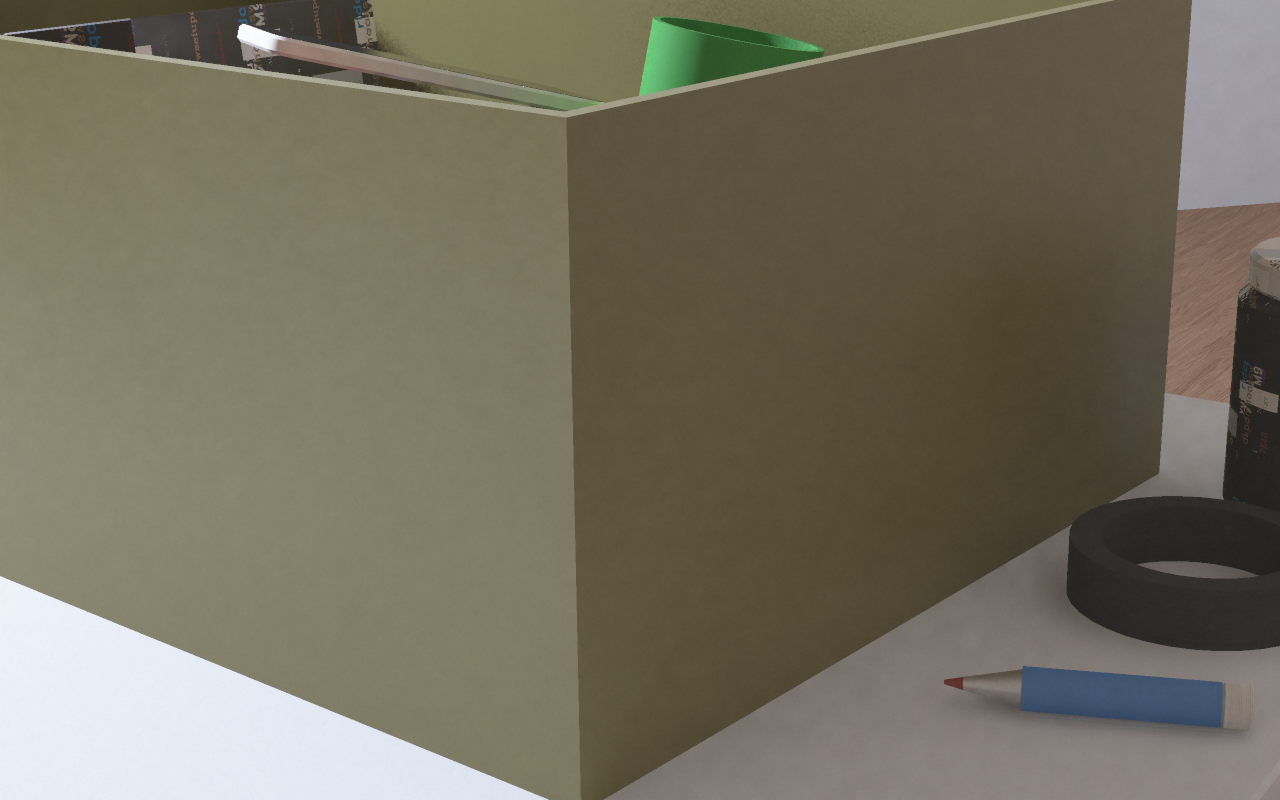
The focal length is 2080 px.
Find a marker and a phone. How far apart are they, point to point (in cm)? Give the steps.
Marker: pixel (1117, 696), depth ≈ 70.5 cm
Phone: pixel (411, 69), depth ≈ 91.1 cm
Gap across the image ≈ 35.8 cm
Depth gap = 91.1 − 70.5 = 20.6 cm
Straight-line distance = √(gap across the image² + depth gap²) = √(35.8² + 20.6²) = 41.3 cm
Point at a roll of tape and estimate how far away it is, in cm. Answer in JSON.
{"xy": [1172, 597], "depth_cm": 76.3}
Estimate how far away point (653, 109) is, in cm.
61.8
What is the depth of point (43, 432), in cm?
79.9
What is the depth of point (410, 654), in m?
0.690
